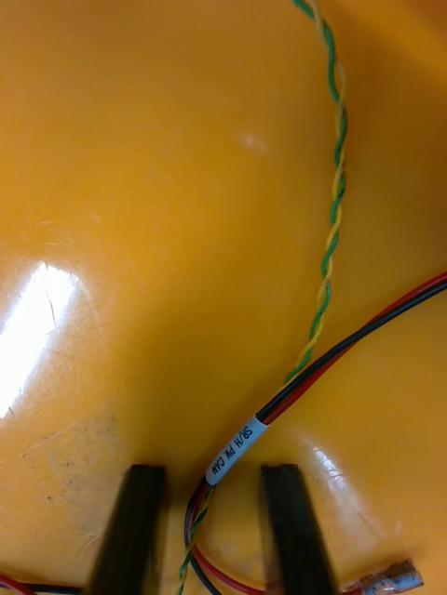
### Distance of the spot at pixel (217, 405) from the lens?
A. 14.5 centimeters
B. 9.4 centimeters
B. 9.4 centimeters

### I need the depth offset of the spot at pixel (411, 469) relative to the spot at pixel (50, 14), please.
A. 3.0 centimeters
B. 1.5 centimeters
C. 6.0 centimeters
A. 3.0 centimeters

### Checking: how far is the spot at pixel (251, 474) from my camera right now?
A. 10.0 centimeters
B. 5.2 centimeters
C. 2.7 centimeters
D. 1.4 centimeters
A. 10.0 centimeters

### Answer this for the image: the spot at pixel (27, 20) closer to the camera than the spot at pixel (262, 406)?
A. No
B. Yes
B. Yes

### Estimate the distance from the camera to the spot at pixel (104, 232).
A. 5.0 centimeters
B. 8.1 centimeters
B. 8.1 centimeters

### How far are the spot at pixel (104, 232) and the spot at pixel (262, 406) from each other?
A. 5.7 centimeters
B. 2.7 centimeters
A. 5.7 centimeters

